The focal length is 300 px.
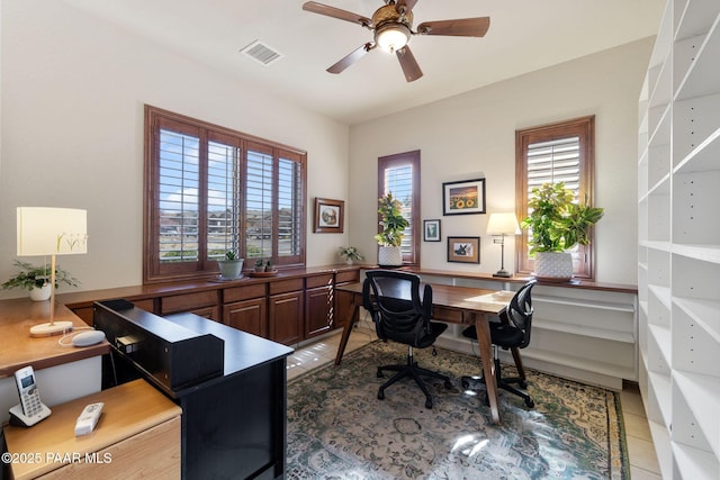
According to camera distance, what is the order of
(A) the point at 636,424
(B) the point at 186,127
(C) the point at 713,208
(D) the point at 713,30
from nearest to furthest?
(D) the point at 713,30 < (C) the point at 713,208 < (A) the point at 636,424 < (B) the point at 186,127

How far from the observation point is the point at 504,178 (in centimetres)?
347

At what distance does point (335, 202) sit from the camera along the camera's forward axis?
473cm

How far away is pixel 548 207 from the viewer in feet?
9.46

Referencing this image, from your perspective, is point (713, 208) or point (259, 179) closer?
point (713, 208)

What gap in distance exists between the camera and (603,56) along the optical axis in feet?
9.50

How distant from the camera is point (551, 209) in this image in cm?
288

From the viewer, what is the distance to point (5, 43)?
212cm

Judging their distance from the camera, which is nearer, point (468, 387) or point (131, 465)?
point (131, 465)

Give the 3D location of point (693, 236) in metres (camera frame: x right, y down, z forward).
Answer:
(1.35, -0.01, 1.22)

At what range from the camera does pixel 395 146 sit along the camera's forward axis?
4.44m

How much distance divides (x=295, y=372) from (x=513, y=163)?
3247 mm

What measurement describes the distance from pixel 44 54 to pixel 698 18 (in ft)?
12.9

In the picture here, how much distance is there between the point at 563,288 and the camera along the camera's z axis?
2922mm

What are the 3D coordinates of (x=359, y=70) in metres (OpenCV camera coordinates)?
(-0.01, -1.85, 3.28)

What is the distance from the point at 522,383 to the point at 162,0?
425 centimetres

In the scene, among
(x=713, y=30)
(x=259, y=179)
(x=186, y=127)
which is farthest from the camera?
(x=259, y=179)

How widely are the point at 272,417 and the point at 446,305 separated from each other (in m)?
1.48

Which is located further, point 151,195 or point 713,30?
point 151,195

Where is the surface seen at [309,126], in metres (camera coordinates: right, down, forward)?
(-0.73, -1.65, 4.38)

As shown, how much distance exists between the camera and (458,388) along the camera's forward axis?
2.66 meters

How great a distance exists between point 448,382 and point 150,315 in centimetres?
231

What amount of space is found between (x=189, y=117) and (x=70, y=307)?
6.63 feet
